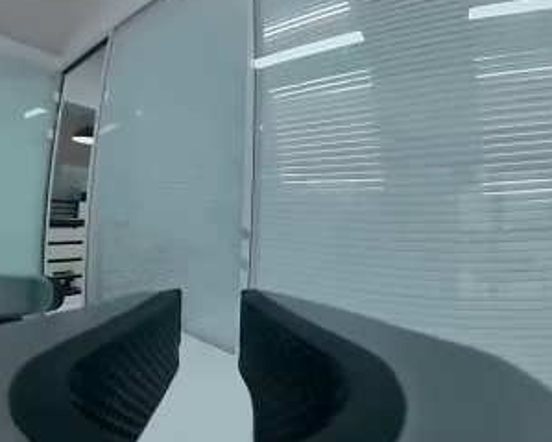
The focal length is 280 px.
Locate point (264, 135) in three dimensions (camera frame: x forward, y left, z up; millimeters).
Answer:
(983, 35, 306)

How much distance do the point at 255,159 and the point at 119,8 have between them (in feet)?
6.194

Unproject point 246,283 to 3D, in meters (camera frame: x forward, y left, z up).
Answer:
(1.029, 0.103, -0.230)

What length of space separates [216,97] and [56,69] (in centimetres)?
250.4

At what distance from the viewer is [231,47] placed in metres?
1.045

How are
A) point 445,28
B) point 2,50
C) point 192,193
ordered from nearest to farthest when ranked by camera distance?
point 445,28
point 192,193
point 2,50

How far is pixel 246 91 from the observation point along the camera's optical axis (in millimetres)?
1014

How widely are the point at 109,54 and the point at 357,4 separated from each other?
178.7 centimetres

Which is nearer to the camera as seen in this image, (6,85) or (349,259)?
(349,259)

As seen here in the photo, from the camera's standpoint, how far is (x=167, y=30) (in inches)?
49.81

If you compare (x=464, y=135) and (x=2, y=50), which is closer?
(x=464, y=135)

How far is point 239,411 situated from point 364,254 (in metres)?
0.565

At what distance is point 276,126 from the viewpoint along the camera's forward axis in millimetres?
963

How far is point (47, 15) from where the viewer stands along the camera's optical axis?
6.329ft

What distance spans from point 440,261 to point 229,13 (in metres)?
1.274

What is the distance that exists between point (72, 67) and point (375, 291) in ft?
10.324

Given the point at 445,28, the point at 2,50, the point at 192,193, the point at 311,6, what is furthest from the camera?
the point at 2,50

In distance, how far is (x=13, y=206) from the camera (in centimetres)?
196.0

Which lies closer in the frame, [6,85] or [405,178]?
[405,178]

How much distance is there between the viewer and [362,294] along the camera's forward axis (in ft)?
2.801

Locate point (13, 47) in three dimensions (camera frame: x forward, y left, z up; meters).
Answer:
(1.662, 2.608, 1.658)

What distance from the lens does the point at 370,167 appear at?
2.731 feet

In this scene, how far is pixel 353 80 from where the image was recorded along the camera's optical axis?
834 millimetres
